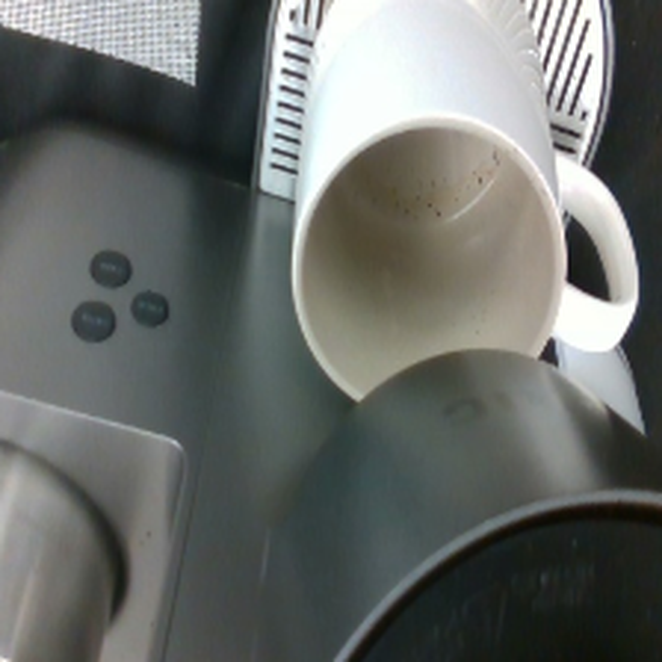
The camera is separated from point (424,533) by 10.5 centimeters.
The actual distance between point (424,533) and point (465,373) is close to 4.5 centimeters.
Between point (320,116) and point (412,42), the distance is 3.7 centimeters.
